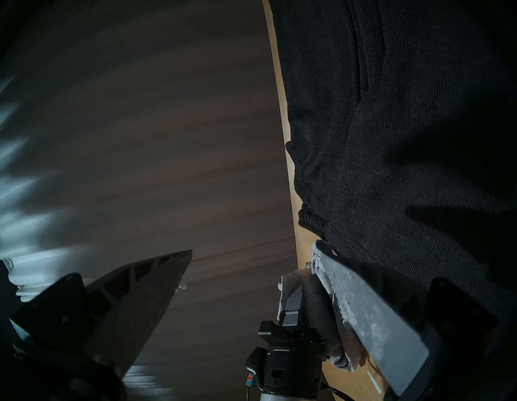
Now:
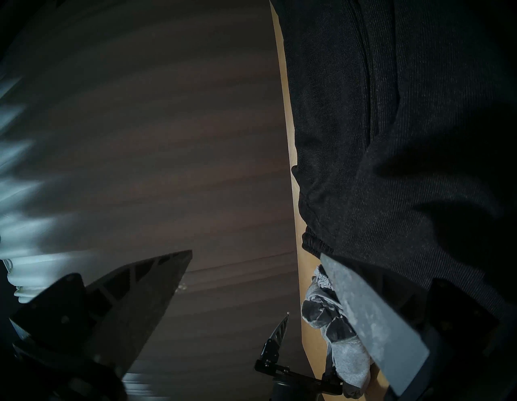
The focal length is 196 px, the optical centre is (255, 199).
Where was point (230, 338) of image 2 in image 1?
[233, 324]
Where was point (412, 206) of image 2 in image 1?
[407, 160]
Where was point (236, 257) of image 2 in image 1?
[236, 244]
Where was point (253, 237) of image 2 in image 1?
[252, 224]
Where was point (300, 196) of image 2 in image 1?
[295, 174]
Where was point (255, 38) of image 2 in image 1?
[246, 22]
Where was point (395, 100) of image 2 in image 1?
[383, 55]
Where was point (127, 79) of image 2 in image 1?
[119, 68]
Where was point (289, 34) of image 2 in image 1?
[278, 8]
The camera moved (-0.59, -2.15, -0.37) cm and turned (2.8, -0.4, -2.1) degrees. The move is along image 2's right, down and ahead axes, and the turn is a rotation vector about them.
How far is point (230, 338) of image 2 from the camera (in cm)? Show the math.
Match in image 1: (233, 324)
Lens distortion: too large to triangulate
Depth ≈ 128.3 cm
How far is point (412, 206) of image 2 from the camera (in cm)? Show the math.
Match in image 1: (407, 160)
Lens distortion: too large to triangulate
Depth ≈ 12.4 cm
